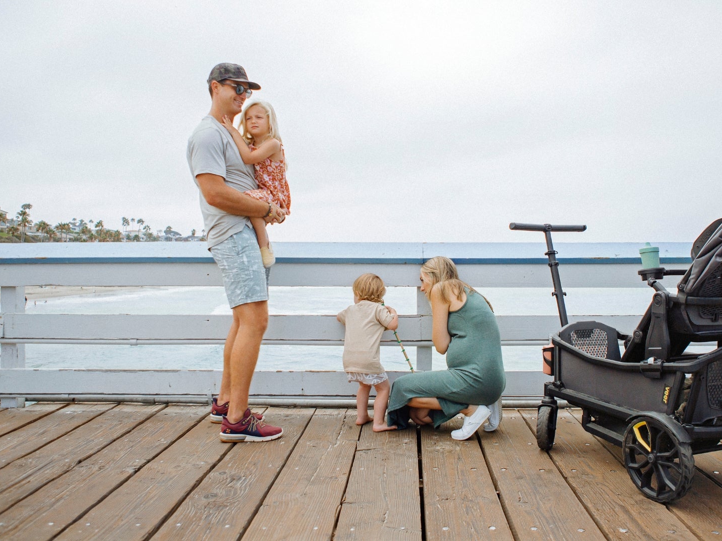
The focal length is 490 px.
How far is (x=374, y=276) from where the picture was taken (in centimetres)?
269

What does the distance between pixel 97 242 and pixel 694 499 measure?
142 inches

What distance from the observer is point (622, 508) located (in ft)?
5.22

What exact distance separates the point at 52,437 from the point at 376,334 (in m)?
1.66

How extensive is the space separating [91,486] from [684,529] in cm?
206

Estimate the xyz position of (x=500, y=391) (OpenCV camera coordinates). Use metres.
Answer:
(0.69, 0.60, 2.37)

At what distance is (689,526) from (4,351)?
366 centimetres

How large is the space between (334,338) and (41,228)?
248 feet

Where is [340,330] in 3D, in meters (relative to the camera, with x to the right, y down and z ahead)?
(-0.12, 0.36, 2.89)

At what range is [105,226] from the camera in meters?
68.7

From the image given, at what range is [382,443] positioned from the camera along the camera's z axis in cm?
235

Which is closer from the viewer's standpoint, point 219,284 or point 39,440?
point 39,440

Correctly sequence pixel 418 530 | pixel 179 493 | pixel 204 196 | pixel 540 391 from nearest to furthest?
pixel 418 530
pixel 179 493
pixel 204 196
pixel 540 391

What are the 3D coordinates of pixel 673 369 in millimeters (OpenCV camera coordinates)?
(1077, 344, 1599)

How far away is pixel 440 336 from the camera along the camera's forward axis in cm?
246

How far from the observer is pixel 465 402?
2385 mm

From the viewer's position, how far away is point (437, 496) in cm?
175

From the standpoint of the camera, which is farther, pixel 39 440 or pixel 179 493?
pixel 39 440

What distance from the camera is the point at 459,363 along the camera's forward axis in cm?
240

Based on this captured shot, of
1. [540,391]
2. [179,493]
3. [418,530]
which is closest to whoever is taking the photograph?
[418,530]

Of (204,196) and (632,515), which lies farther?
(204,196)

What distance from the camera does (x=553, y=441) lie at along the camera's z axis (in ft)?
7.30

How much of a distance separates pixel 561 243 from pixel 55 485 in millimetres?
2808
